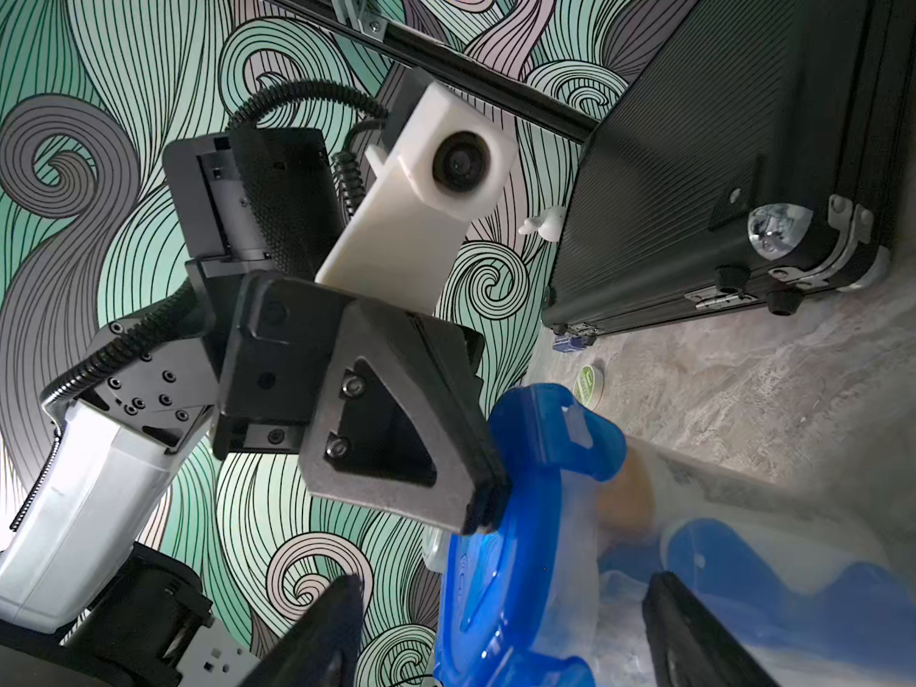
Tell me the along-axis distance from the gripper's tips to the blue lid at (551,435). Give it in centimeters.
2.6 cm
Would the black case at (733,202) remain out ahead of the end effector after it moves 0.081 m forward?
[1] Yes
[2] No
1
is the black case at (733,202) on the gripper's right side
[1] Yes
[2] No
1
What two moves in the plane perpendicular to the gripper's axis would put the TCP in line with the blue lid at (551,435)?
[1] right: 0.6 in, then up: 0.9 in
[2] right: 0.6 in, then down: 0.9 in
1
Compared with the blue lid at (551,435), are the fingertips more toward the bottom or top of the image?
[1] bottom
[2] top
1
